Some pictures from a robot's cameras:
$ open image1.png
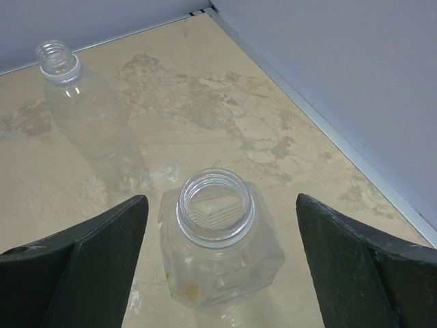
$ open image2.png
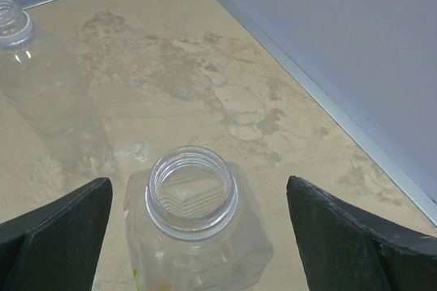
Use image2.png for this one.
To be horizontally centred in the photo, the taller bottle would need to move right.
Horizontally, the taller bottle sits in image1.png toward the left.
